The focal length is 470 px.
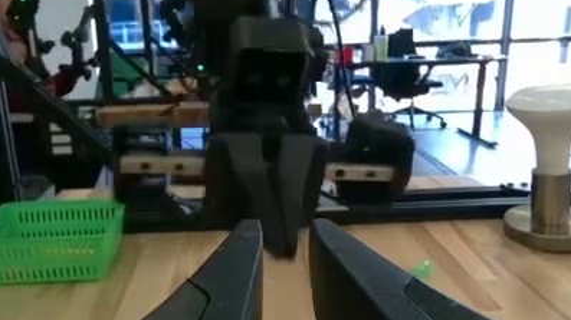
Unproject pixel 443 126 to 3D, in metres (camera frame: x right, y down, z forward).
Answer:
(1.368, -0.288, 4.197)

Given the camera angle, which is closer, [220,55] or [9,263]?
[220,55]

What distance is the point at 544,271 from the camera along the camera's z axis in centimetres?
49.8

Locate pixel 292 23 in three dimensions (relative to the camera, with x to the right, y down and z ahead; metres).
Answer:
(0.004, -0.086, 0.298)

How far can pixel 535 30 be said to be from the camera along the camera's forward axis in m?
4.127

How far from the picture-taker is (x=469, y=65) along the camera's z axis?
4000mm

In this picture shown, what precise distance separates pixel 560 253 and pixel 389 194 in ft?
1.078

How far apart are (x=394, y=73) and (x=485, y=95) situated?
3.063 ft

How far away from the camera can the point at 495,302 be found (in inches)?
17.52

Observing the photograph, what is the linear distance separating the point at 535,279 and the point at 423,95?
3500 millimetres

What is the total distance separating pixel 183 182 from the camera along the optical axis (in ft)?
0.977

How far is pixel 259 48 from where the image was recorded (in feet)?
0.892

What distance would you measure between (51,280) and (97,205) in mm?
111

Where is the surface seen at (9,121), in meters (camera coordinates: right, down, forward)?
(-0.343, -0.048, 0.555)

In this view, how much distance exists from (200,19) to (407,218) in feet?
1.360

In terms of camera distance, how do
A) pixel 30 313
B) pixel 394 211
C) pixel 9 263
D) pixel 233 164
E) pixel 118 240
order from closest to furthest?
pixel 233 164, pixel 30 313, pixel 9 263, pixel 118 240, pixel 394 211

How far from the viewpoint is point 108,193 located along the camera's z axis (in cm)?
75.1

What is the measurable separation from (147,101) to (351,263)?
1.669m

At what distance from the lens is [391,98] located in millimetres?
3810

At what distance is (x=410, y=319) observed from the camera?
0.212 ft

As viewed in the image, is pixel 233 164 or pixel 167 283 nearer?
pixel 233 164

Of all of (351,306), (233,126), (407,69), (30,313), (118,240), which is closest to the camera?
(351,306)

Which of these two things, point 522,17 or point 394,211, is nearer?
point 394,211
